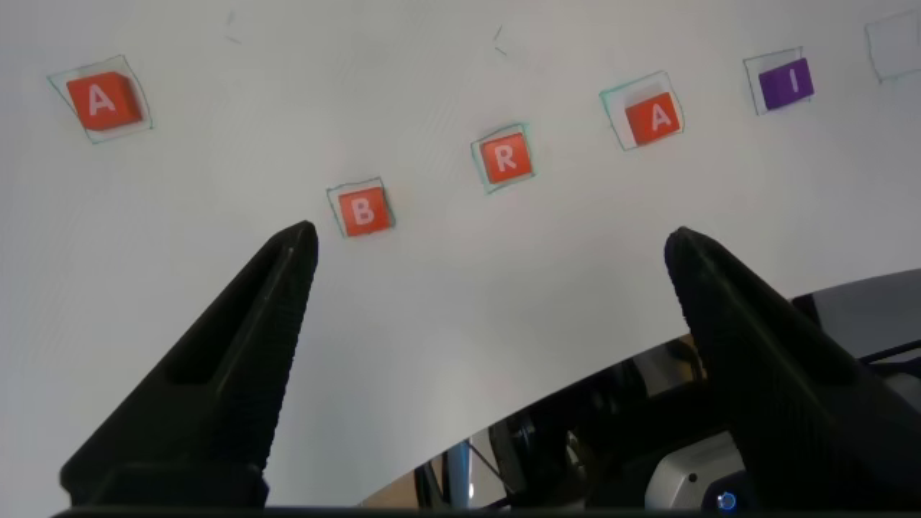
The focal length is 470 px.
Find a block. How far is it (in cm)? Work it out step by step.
Position in the image: (101, 92)
Edges: (97, 74), (112, 127)
Size in the image = sqrt((112 - 97)**2 + (127 - 74)**2) = 55 px
Real size ~ 3.3 cm
Distance = focal length * real size / size in the image = 470 * 3.3 / 55 = 28.2 cm
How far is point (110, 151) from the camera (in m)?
0.309
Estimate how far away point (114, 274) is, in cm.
31.7
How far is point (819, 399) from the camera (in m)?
0.074
